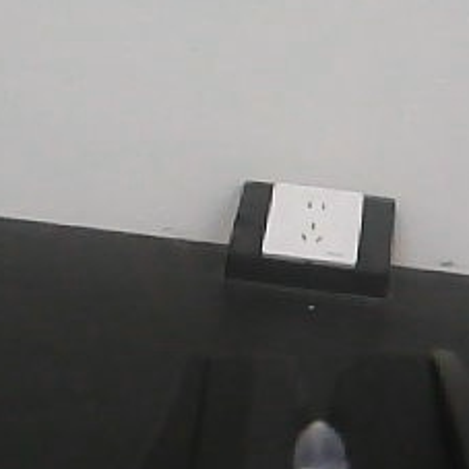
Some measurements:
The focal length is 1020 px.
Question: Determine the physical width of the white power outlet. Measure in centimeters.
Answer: 8.5 cm

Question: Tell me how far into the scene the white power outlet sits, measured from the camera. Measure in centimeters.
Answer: 92.8 cm

